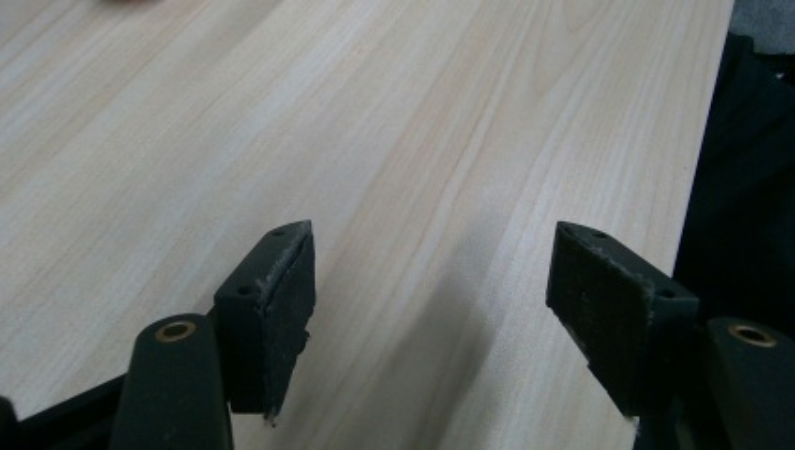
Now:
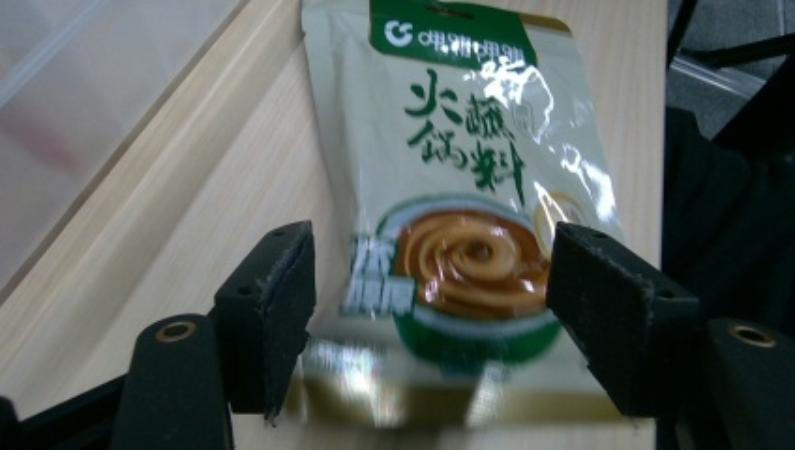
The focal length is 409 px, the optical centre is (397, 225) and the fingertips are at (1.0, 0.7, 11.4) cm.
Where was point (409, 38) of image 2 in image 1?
out of view
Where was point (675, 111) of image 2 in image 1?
[736, 38]
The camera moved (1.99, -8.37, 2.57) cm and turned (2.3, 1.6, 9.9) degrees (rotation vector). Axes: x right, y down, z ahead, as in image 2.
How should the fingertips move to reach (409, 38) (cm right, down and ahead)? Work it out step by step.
In image 1: out of view, so can't triangulate
Depth by eye ≈ 16.9 cm
Right of the camera = (x - centre x) · depth / focal length = (409 - 397) · 16.9 / 409 = 0.5 cm
Down from the camera = (y - centre y) · depth / focal length = (38 - 225) · 16.9 / 409 = -7.7 cm
Offset = (right, down, depth) - fingertips = (0.5, -7.7, 16.9) - (1.0, 0.7, 11.4) = (-0.5, -8.4, 5.5) cm
Would closing now pinch that exact spot? no
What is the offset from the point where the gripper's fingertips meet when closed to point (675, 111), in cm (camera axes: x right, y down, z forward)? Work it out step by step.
In image 1: (736, 38)
Lens distortion: small
Corrected for the turn = (736, 38) rotated by (-2.3, -1.6, -9.9) degrees = (677, 9)
Parallax in y = 9 - 111 = -102 px
Pixels from centre = 9 - 225 = -216 px
Depth = (focal length · move down - pixels from centre · move ahead) / parallax = (409 · (-8.37) - (-216) · 2.57) / (-102) = (-3423.33 - (-555.12)) / (-102) = -2868.21 / (-102) = 28.1 cm
Right of the camera ≈ 19.4 cm
Down from the camera ≈ -7.9 cm
Offset = (right, down, depth) - fingertips = (19.4, -7.9, 28.1) - (1.0, 0.7, 11.4) = (18.4, -8.6, 16.7) cm
Would closing now pinch that exact spot? no
